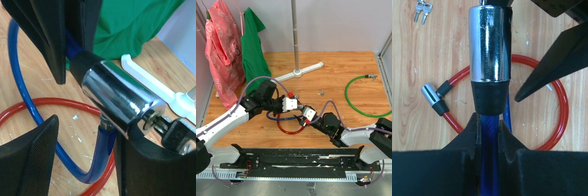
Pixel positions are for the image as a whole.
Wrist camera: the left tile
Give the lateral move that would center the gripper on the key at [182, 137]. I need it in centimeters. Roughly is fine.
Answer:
4 cm to the right
